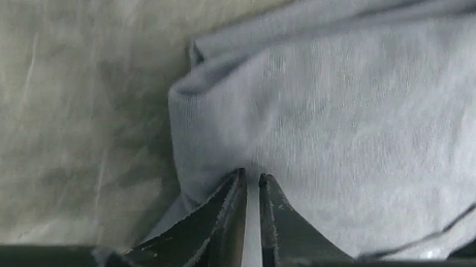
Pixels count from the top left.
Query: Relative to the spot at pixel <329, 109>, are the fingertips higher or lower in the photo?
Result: In the photo, the fingertips appear lower than the spot at pixel <329, 109>.
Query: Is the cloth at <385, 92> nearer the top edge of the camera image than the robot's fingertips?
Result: Yes.
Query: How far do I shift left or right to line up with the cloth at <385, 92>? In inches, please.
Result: Best guess: 2.1 inches to the right.
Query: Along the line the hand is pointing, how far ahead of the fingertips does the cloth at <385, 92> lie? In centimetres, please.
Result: Approximately 3.9 centimetres.
